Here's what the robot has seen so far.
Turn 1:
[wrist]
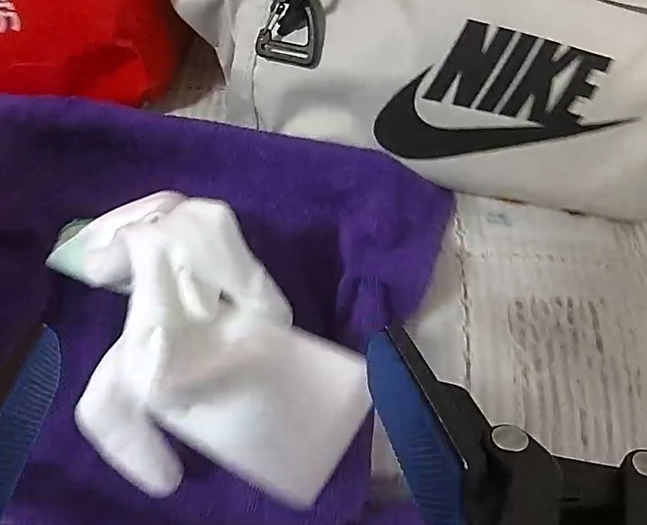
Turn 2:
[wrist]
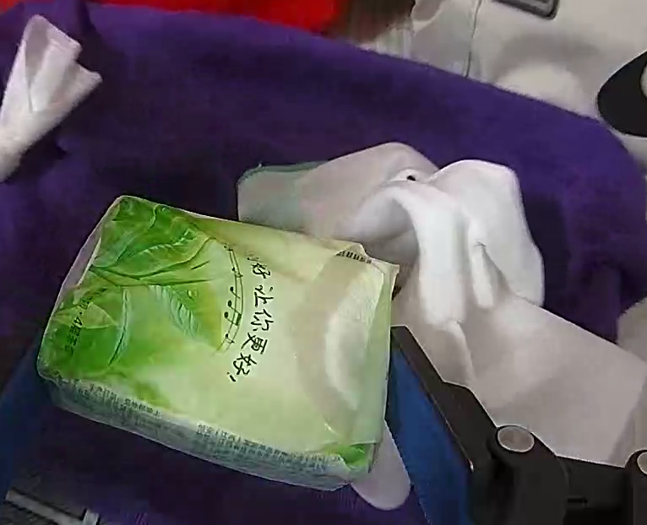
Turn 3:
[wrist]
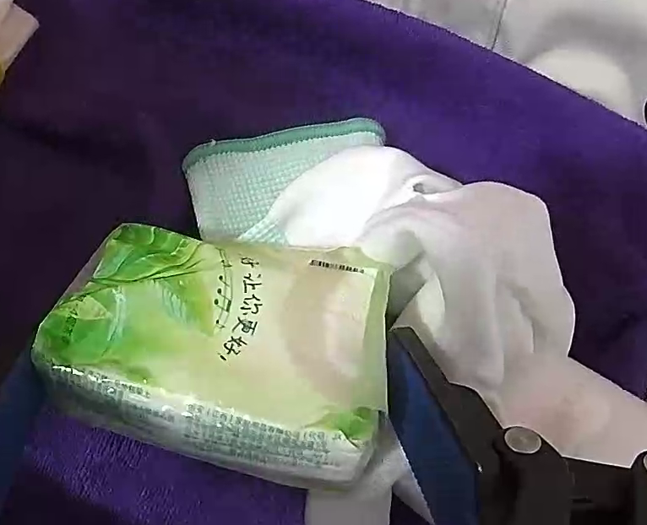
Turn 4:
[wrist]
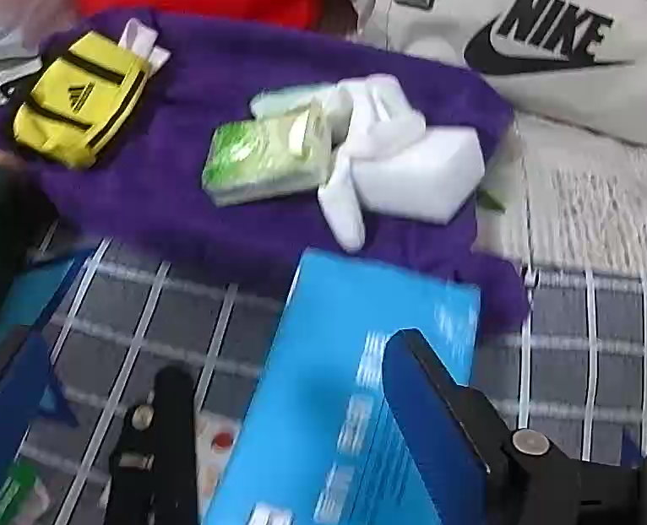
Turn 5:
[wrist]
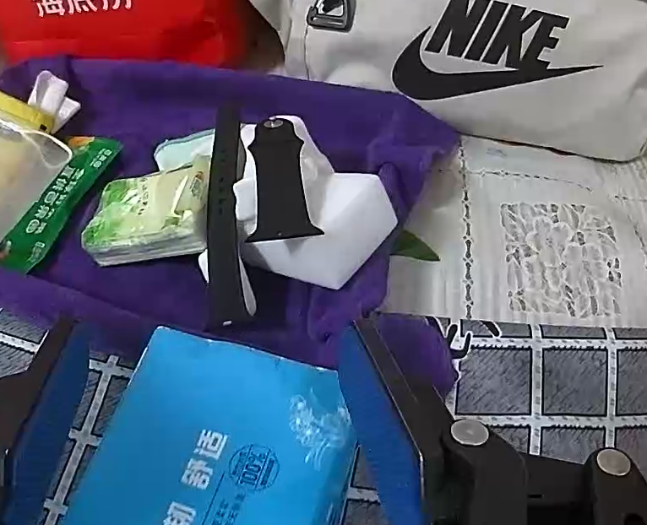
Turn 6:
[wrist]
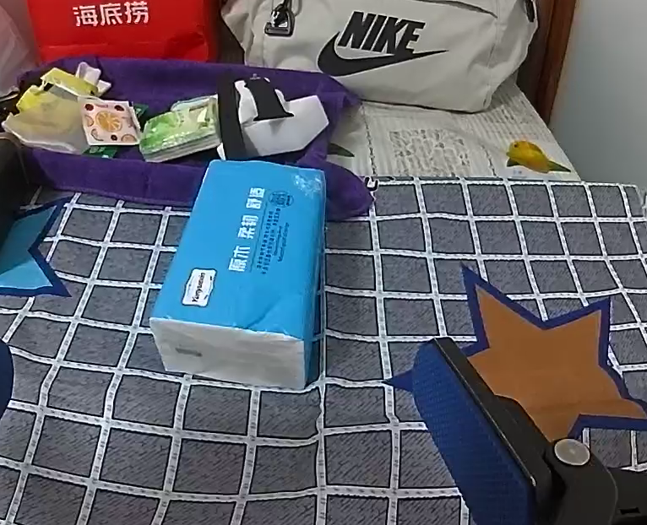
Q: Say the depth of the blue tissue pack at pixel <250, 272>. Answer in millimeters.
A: In camera coordinates, the blue tissue pack at pixel <250, 272> has a depth of 302 millimeters.
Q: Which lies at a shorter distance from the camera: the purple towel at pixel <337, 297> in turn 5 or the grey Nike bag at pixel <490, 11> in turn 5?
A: Between the grey Nike bag at pixel <490, 11> in turn 5 and the purple towel at pixel <337, 297> in turn 5, the nearer to the camera turns out to be the purple towel.
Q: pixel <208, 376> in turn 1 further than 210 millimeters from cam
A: No
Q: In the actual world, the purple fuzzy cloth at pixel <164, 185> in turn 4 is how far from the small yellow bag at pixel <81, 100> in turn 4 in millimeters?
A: The actual distance between the purple fuzzy cloth at pixel <164, 185> in turn 4 and the small yellow bag at pixel <81, 100> in turn 4 is close to 99 millimeters.
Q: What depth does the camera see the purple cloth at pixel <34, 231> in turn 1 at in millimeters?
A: The distance from the camera to the purple cloth at pixel <34, 231> in turn 1 is 245 millimeters.
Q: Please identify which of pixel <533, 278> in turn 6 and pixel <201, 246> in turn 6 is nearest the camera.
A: Between pixel <533, 278> in turn 6 and pixel <201, 246> in turn 6, the one more in the foreground is pixel <201, 246> in turn 6.
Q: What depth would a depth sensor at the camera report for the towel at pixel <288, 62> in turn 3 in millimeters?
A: The depth of the towel at pixel <288, 62> in turn 3 is 180 millimeters.
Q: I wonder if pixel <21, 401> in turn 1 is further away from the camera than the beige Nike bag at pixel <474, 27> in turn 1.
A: No
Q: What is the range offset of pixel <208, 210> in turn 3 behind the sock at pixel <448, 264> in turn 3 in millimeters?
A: Subtracting the depth of the sock at pixel <448, 264> in turn 3 from that of pixel <208, 210> in turn 3 gives 42 millimeters.
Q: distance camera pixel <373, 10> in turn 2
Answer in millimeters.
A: The camera sees pixel <373, 10> in turn 2 at a depth of 286 millimeters.
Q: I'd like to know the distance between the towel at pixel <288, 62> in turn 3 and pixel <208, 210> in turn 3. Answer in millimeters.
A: The segment joining the towel at pixel <288, 62> in turn 3 and pixel <208, 210> in turn 3 has a length of 67 millimeters.
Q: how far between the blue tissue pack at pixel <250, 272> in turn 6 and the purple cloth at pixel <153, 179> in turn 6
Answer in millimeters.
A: The distance separating the blue tissue pack at pixel <250, 272> in turn 6 and the purple cloth at pixel <153, 179> in turn 6 is roughly 161 millimeters.
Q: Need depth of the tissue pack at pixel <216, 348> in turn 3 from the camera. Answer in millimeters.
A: The tissue pack at pixel <216, 348> in turn 3 has a depth from the camera of 103 millimeters.
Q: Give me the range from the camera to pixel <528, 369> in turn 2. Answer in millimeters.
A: From where the picture was taken, pixel <528, 369> in turn 2 is about 138 millimeters away.
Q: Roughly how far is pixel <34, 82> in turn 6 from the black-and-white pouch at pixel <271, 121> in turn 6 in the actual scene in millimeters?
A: In the real scene, pixel <34, 82> in turn 6 and the black-and-white pouch at pixel <271, 121> in turn 6 are separated by 270 millimeters, point to point.
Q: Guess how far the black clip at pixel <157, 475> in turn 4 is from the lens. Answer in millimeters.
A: The black clip at pixel <157, 475> in turn 4 appears at a camera distance of 229 millimeters.
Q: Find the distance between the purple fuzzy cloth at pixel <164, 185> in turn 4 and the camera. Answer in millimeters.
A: The distance from the camera to the purple fuzzy cloth at pixel <164, 185> in turn 4 is 324 millimeters.
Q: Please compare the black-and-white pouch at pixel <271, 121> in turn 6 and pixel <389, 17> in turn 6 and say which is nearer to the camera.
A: Checking the black-and-white pouch at pixel <271, 121> in turn 6 against pixel <389, 17> in turn 6, the one with less depth is the black-and-white pouch at pixel <271, 121> in turn 6.
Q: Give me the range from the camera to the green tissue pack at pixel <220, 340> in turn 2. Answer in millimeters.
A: Relative to the camera, the green tissue pack at pixel <220, 340> in turn 2 sits at a depth of 106 millimeters.
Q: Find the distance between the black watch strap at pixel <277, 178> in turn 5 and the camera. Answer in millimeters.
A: Looking through the camera, the black watch strap at pixel <277, 178> in turn 5 is about 238 millimeters away.
